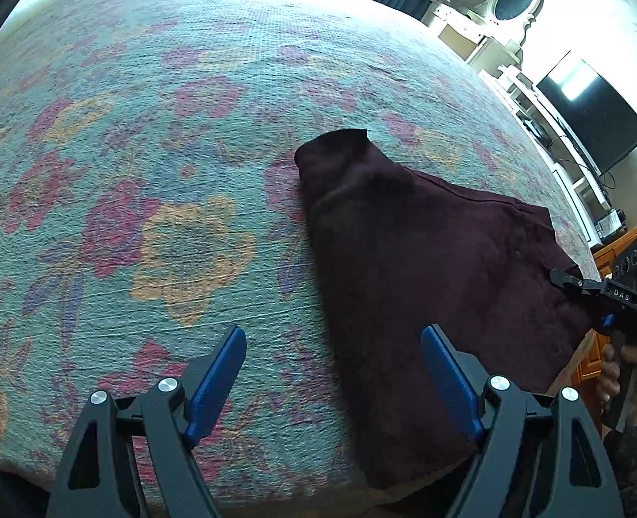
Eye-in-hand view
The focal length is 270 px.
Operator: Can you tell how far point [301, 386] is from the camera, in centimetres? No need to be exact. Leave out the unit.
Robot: 14
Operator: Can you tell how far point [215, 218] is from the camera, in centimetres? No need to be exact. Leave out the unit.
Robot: 16
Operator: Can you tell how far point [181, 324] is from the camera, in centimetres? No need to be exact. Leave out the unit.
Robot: 13
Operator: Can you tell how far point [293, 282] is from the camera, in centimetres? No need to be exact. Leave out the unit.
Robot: 16
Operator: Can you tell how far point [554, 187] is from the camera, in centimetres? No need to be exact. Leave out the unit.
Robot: 52
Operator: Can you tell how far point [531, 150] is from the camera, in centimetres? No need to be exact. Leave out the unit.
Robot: 56
